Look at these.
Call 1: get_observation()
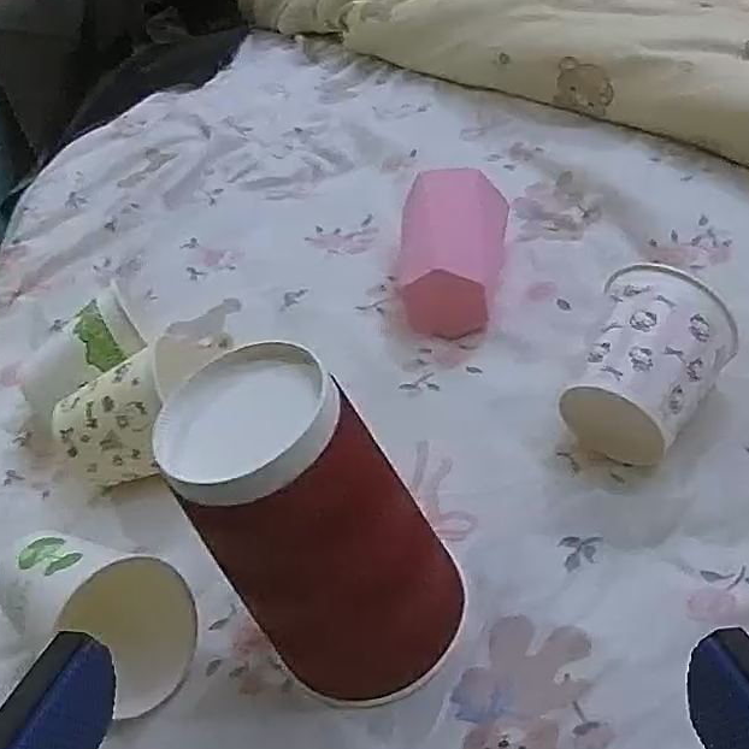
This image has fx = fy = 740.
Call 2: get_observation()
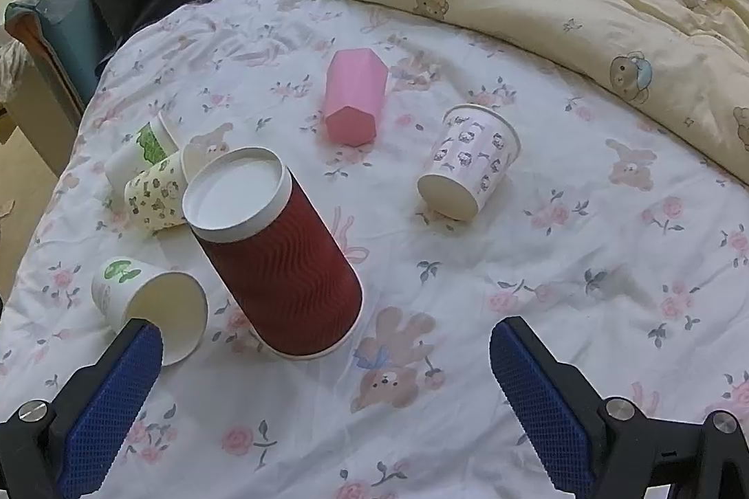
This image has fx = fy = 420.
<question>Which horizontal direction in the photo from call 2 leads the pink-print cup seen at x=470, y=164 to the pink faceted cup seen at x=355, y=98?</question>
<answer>left</answer>
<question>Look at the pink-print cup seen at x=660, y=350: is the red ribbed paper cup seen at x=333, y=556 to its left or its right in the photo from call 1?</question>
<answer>left</answer>
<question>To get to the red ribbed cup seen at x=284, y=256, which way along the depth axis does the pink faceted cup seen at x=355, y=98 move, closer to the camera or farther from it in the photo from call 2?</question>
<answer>closer</answer>
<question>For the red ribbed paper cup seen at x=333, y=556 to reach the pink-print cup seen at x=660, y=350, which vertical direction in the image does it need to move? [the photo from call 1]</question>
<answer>up</answer>
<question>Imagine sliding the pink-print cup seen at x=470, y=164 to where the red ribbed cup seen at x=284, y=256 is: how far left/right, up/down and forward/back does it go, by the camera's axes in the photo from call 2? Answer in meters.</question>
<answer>left by 0.128; down by 0.057; back by 0.077</answer>
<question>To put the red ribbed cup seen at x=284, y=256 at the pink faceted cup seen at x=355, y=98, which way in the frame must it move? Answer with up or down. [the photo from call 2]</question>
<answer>up</answer>
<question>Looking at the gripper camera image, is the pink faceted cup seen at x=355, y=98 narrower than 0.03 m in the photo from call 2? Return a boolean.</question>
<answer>false</answer>
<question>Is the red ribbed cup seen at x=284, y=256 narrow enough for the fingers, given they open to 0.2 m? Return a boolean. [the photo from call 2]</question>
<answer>true</answer>
